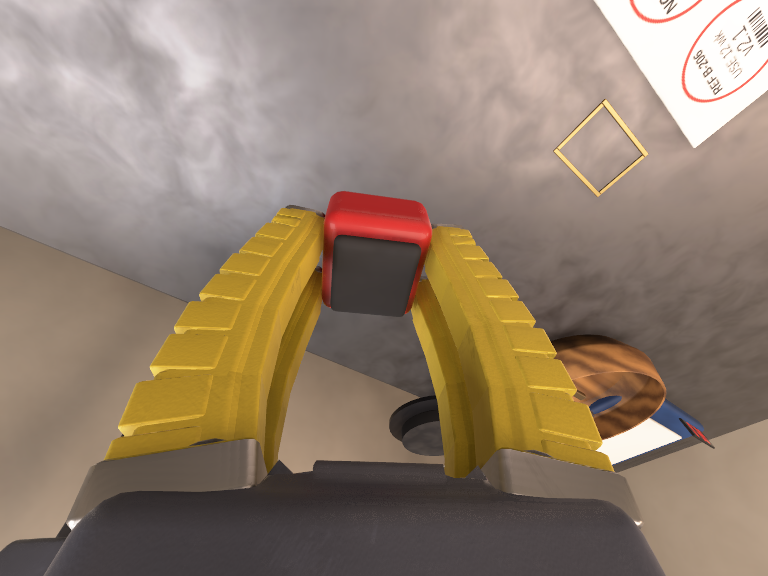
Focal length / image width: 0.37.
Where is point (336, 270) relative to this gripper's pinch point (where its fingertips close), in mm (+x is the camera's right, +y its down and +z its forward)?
(-13, 5, -26)

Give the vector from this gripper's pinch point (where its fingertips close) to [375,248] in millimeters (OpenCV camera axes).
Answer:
(3, -3, -32)

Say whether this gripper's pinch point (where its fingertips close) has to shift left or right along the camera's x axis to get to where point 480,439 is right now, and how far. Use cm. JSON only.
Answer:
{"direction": "right", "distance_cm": 2.9}

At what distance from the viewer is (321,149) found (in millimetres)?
365

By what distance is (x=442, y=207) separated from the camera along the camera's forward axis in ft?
1.363

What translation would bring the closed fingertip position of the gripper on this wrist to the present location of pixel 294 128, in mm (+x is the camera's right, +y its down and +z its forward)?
(-97, -171, 204)

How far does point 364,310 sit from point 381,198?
49 mm

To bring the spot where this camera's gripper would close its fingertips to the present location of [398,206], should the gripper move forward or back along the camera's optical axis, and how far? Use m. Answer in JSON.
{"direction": "back", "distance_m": 0.019}

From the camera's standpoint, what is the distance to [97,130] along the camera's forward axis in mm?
346

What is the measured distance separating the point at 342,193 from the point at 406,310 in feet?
0.196

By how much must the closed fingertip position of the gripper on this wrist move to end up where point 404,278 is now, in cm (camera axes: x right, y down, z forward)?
(1.4, 0.8, -2.3)

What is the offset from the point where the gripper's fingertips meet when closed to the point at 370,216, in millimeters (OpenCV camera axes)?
(1, -15, -29)

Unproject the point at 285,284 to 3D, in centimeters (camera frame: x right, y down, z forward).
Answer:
(-3.0, -0.1, 9.3)

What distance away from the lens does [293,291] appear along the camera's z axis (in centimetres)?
9.8

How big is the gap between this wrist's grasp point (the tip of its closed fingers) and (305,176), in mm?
286

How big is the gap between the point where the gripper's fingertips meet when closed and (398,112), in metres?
0.272

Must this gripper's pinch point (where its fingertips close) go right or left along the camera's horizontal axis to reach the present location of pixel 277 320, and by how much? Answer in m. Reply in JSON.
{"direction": "left", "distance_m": 0.023}

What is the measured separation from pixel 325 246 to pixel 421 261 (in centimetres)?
4.0

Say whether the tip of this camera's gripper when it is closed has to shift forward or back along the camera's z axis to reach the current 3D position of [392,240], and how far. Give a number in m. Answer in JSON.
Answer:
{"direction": "back", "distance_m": 0.027}

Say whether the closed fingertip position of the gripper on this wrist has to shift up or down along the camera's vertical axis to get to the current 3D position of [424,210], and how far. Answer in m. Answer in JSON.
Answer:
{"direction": "up", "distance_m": 0.021}
